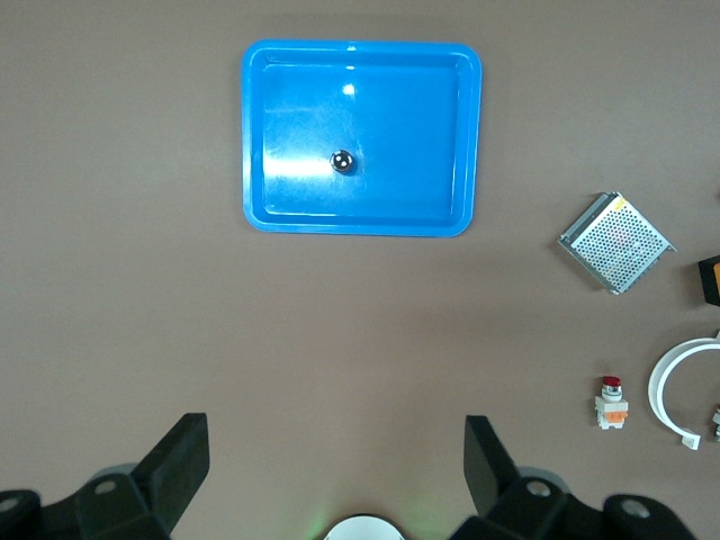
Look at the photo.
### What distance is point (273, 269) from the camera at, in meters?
0.677 m

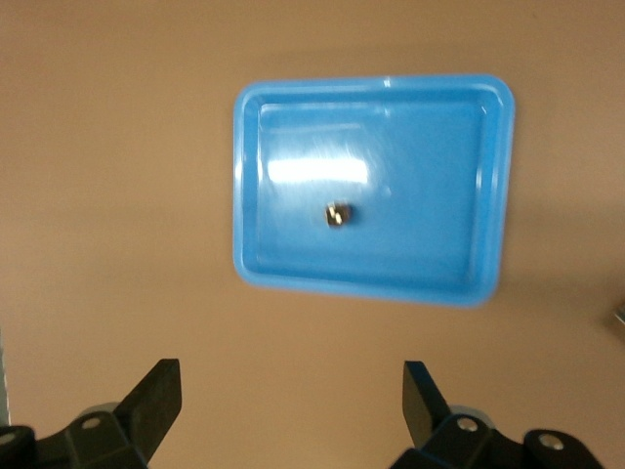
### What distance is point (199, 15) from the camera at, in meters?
0.510 m

